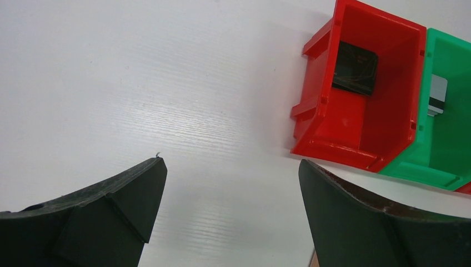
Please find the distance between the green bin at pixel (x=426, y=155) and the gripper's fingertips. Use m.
0.354 m

